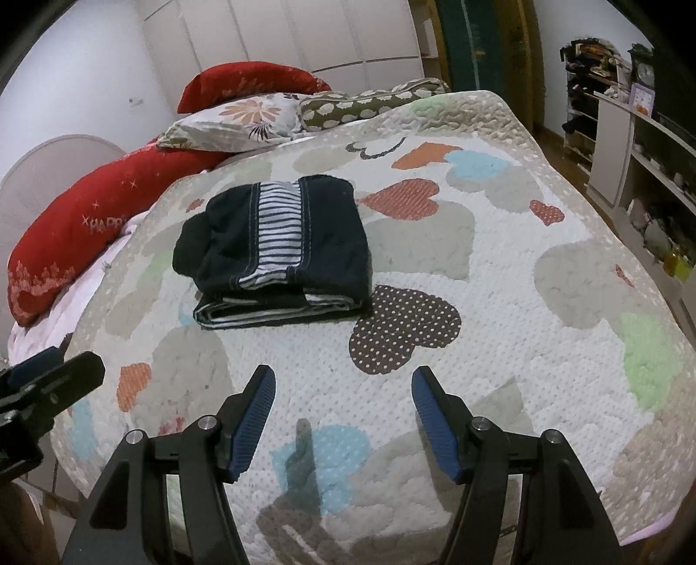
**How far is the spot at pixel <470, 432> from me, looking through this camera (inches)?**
Roughly 2.7 inches from the viewpoint.

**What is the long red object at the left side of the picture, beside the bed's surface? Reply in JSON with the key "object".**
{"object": "pillow"}

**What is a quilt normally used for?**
Covering a bed and keeping warm

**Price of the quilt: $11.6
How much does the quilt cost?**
The quilt costs $11.6.

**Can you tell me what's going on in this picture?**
A gripper's two fingers reach over a bed with a heart-patterned quilt, where a folded dark garment with striped fabric lies near several pillows.

